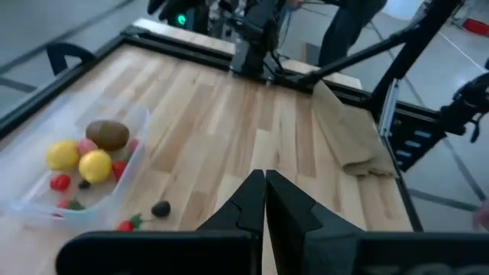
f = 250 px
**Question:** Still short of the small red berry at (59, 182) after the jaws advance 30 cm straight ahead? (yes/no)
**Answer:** No.

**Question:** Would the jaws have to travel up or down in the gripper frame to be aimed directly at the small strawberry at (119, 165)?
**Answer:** Down.

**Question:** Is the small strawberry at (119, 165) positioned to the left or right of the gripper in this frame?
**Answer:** Left.

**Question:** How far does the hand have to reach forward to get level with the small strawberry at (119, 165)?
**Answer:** 0.249 m.

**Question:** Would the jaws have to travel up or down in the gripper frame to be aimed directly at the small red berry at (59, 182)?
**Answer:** Down.

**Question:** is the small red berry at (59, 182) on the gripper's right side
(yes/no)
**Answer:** No.

